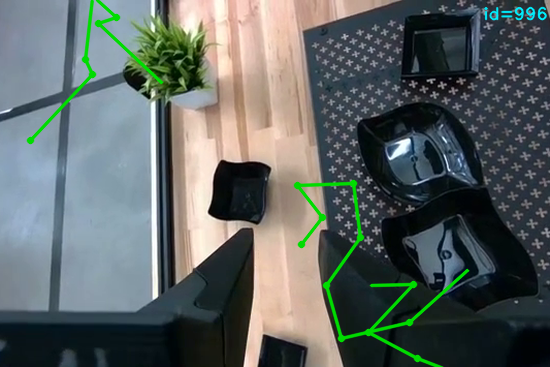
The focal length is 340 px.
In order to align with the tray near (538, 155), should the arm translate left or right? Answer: right
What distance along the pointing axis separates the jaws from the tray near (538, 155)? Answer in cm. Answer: 17.7 cm
